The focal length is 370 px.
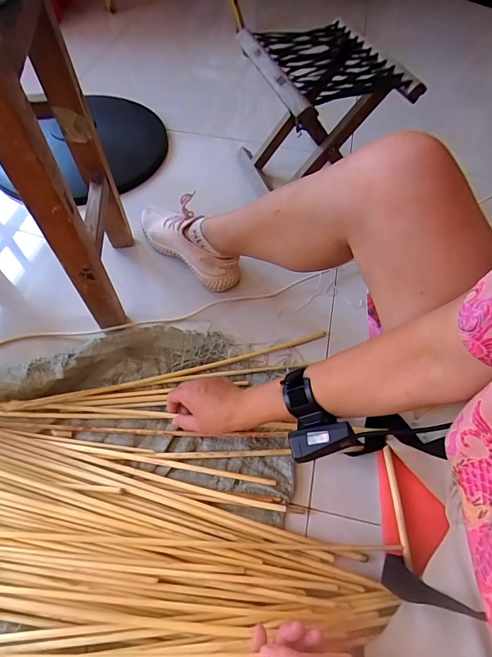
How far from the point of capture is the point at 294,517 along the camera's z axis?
495 millimetres

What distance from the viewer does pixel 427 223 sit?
322 millimetres

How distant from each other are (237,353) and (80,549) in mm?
339

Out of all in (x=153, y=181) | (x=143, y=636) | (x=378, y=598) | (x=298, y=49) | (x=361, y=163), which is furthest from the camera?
(x=153, y=181)

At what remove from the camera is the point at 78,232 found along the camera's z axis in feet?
1.45

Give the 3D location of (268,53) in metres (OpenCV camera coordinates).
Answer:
(0.041, -0.493, 0.664)

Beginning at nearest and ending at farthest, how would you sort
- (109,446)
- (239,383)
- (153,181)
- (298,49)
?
(109,446) → (239,383) → (298,49) → (153,181)

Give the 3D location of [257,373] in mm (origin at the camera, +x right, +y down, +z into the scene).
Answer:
(19, 72, 602)

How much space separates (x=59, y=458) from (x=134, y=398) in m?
0.12

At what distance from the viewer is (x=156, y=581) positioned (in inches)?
16.61

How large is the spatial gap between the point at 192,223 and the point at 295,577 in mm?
542

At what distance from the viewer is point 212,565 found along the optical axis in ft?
1.43

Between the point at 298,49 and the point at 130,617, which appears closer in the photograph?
the point at 130,617

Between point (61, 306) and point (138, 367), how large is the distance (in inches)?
18.44

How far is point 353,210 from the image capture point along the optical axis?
0.36m

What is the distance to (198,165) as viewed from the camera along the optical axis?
0.90 metres

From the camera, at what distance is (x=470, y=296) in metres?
0.29

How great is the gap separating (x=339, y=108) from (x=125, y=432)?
645 millimetres

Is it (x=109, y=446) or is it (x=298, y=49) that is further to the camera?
(x=298, y=49)

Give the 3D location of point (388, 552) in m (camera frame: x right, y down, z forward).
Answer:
(0.178, 0.278, 0.462)

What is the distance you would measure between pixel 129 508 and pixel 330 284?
19.63 inches

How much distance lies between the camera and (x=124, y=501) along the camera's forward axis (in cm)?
48.0

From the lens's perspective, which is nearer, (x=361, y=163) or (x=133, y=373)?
(x=361, y=163)
